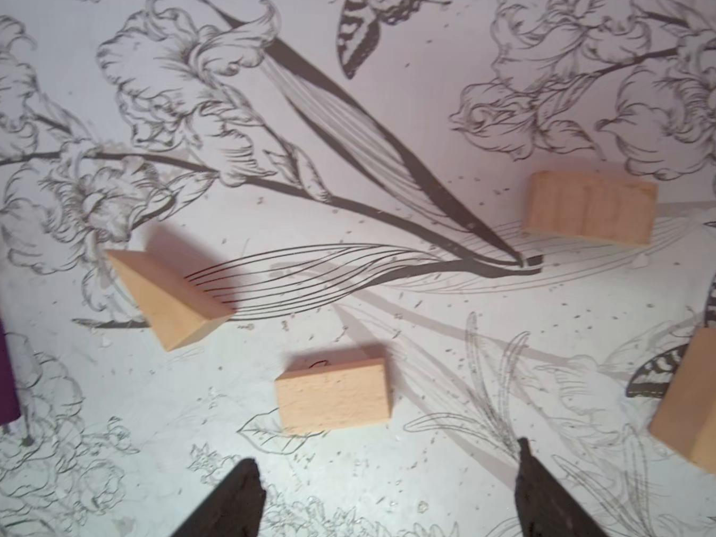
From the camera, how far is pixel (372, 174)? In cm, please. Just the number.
20.3
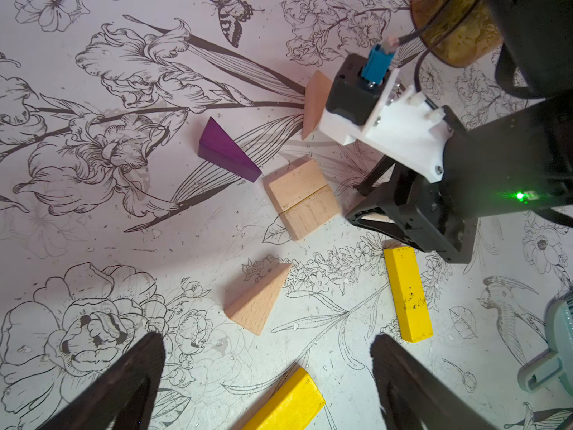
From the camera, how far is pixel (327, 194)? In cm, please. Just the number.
25.2
